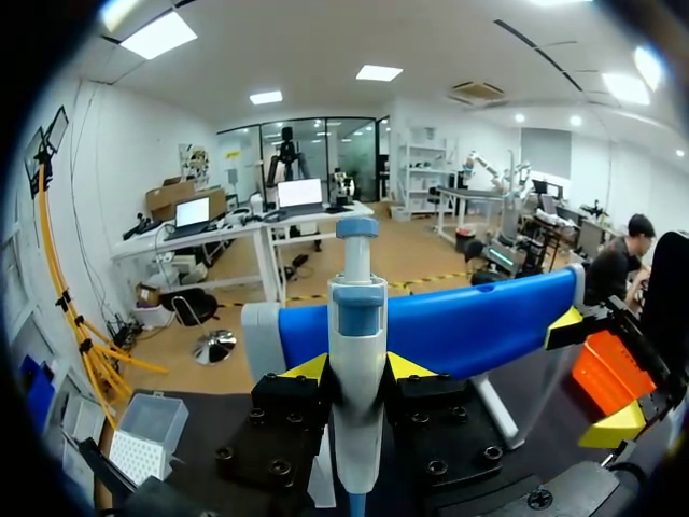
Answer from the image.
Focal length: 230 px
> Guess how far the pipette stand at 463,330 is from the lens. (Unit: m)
The pipette stand at 463,330 lies at roughly 0.132 metres from the camera.
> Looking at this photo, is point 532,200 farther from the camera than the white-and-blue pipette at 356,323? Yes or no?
yes
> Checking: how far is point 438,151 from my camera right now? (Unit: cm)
The estimated depth of point 438,151 from the camera is 408.2 centimetres.
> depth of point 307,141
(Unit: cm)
The estimated depth of point 307,141 from the camera is 480.8 centimetres.
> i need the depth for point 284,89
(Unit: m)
The camera is separated from point 284,89 by 2.995 metres.
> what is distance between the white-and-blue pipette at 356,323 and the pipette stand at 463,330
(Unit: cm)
Straight-line distance, the white-and-blue pipette at 356,323 to the pipette stand at 463,330: 8.8 centimetres.
